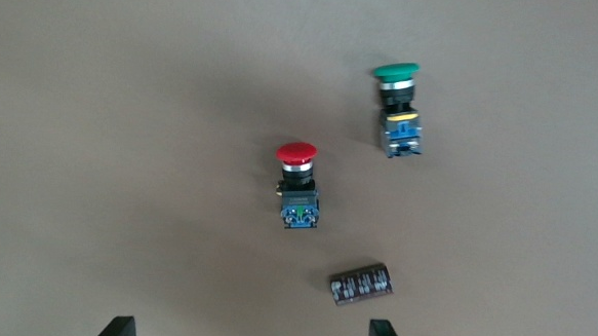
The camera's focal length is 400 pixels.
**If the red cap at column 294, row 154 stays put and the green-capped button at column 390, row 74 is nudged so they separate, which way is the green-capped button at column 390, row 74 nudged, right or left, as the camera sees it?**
Right

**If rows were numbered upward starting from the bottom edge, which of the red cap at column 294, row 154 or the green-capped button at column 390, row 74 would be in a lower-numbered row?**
The red cap

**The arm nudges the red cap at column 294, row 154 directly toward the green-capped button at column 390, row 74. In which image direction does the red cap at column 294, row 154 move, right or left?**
Right

